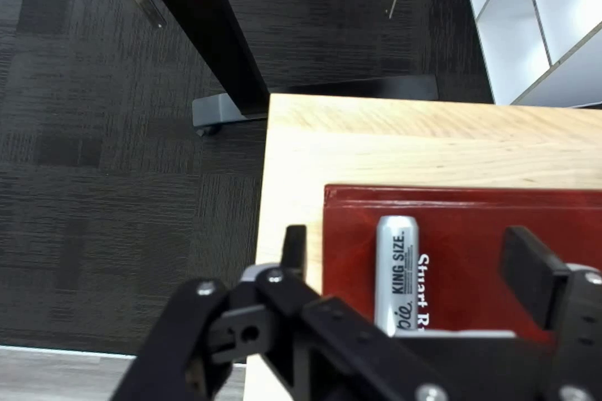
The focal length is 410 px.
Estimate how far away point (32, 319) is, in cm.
109.3
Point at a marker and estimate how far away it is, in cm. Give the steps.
Position in the image: (397, 273)
Endpoints: (375, 275), (417, 275)
Apparent size = 417 - 375 = 42 px
Physical size ≈ 2.0 cm
Distance from the camera = focal length * physical size / apparent size = 410 * 2.0 / 42 = 19.5 cm
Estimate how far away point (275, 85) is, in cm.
118.2
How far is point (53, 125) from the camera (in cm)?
117.0
